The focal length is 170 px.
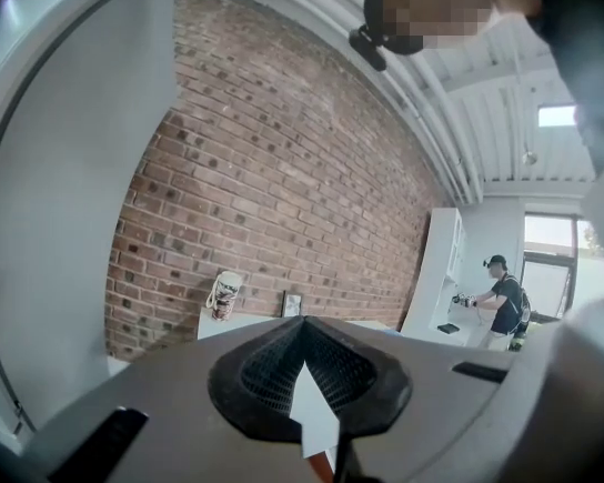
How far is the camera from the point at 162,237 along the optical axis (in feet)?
1.680

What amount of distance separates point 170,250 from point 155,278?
12.5cm

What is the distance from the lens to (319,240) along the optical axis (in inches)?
33.76

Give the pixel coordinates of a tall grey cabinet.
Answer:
(62, 209)

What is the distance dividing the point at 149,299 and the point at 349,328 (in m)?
0.760

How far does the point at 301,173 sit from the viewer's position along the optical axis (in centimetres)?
76.3

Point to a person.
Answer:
(505, 300)

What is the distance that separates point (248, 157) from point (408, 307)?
1893mm

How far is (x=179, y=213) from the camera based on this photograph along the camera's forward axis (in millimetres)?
533

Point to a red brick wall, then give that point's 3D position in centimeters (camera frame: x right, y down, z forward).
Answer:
(297, 164), at (-2.3, -36.3, 74.6)

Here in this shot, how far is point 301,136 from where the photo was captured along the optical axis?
736 millimetres

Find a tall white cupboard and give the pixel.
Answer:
(439, 265)

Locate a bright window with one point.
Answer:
[546, 255]

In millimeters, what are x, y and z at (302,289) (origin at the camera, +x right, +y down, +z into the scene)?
(3, 245, 841)

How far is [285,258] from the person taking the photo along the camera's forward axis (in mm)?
775

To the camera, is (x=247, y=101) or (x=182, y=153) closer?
(x=182, y=153)

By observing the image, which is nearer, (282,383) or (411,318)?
(282,383)

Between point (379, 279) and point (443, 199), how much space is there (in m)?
1.682

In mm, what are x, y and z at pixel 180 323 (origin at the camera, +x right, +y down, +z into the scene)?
(-499, 344, 564)

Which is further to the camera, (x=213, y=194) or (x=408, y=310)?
(x=408, y=310)

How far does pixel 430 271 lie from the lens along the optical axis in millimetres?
1334

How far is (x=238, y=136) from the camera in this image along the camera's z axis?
59.8cm
